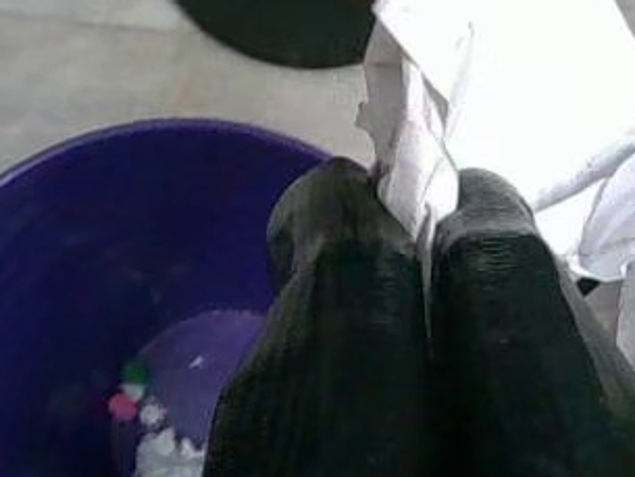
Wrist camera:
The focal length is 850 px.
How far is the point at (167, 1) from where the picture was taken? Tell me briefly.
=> About 71.3 cm.
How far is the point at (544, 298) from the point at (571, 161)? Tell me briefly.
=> The distance is about 6.7 cm.
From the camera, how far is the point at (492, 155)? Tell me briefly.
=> 11.9 cm, roughly.
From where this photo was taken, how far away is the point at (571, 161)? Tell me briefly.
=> Looks like 12.8 cm.
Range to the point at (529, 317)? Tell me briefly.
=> Maybe 6.4 cm.
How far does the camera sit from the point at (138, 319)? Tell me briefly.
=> The depth is 58.4 cm.
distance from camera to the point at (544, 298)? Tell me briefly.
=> Around 6.6 cm.
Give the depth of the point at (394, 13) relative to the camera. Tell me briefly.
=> It's about 8.5 cm away.
